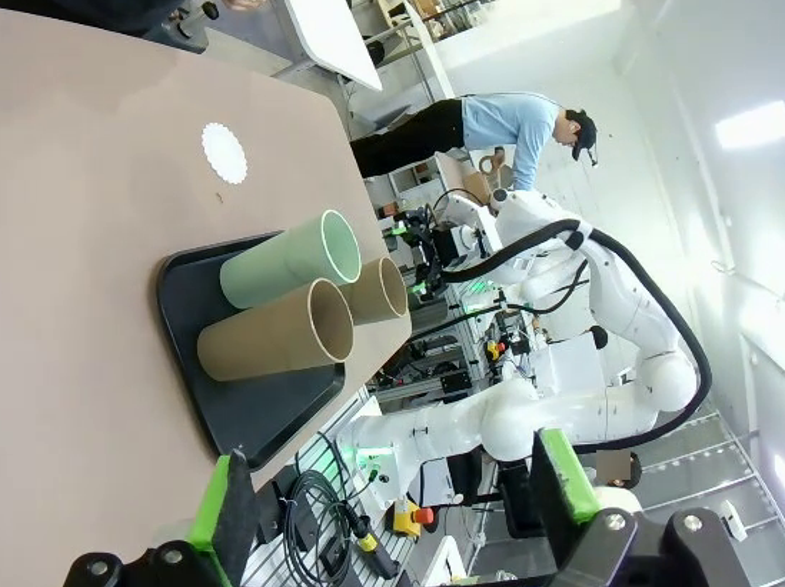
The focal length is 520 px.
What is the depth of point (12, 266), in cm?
37.4
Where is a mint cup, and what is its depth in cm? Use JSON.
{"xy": [319, 250], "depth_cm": 55.5}
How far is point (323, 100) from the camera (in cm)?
110.8
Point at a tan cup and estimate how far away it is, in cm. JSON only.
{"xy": [300, 330], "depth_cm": 48.7}
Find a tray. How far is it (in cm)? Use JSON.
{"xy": [252, 416], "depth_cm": 61.2}
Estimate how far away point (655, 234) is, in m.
4.929
